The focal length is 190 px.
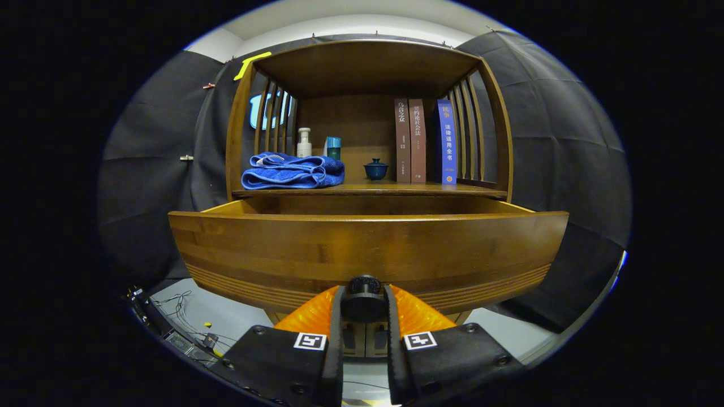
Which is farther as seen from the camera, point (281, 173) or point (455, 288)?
point (281, 173)

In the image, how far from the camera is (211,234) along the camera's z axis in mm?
141

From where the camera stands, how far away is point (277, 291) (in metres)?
0.151

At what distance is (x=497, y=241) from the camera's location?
0.455ft

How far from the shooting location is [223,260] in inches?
5.75

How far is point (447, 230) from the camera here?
13.7 cm

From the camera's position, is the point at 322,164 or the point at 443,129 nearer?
the point at 322,164

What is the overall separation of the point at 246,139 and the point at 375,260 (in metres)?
1.101

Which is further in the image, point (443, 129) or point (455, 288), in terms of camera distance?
point (443, 129)

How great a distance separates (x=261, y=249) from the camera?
5.60 inches

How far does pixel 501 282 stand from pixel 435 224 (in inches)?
4.83

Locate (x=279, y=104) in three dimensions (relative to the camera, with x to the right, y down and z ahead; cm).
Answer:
(-25.7, -36.3, 41.6)

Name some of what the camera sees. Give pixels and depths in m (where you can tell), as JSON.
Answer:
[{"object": "small round knob", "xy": [363, 287]}, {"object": "drawer", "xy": [367, 251], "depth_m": 0.141}, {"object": "countertop", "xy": [362, 191], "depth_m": 0.286}]

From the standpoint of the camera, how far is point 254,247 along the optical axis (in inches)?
5.59

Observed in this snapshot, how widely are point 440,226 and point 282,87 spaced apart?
24.31 inches

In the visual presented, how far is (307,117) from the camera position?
57.1 centimetres

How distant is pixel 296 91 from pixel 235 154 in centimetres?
39.0

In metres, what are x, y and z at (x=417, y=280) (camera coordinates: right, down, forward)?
(0.044, 0.068, 0.146)
